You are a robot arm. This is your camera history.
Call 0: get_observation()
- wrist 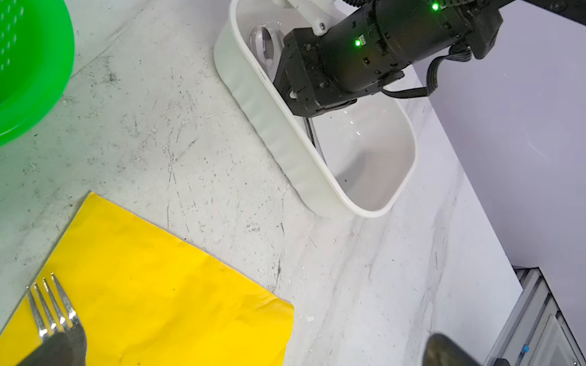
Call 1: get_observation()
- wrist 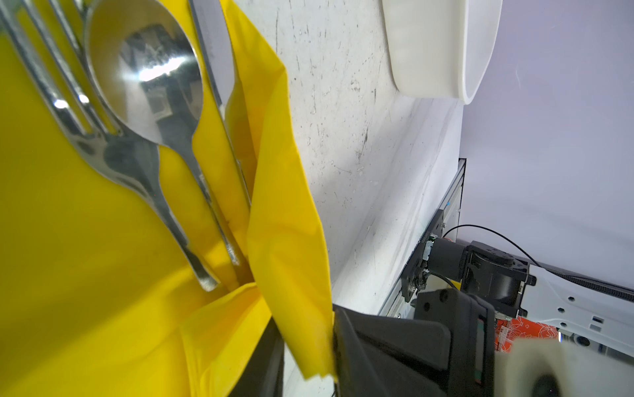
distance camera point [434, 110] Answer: 0.345 m
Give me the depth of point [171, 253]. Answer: 0.101 m
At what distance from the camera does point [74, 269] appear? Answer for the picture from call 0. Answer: 0.231 m
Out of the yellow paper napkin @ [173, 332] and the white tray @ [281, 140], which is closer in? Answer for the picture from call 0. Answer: the yellow paper napkin
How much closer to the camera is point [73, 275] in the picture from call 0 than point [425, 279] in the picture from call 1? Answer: 0.185 m
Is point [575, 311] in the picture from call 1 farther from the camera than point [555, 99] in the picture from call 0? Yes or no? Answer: no
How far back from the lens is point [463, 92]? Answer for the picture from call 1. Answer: 0.190 m
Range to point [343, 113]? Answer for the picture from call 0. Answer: 0.452 m
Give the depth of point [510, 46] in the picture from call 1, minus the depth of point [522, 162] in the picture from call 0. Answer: -0.173 m
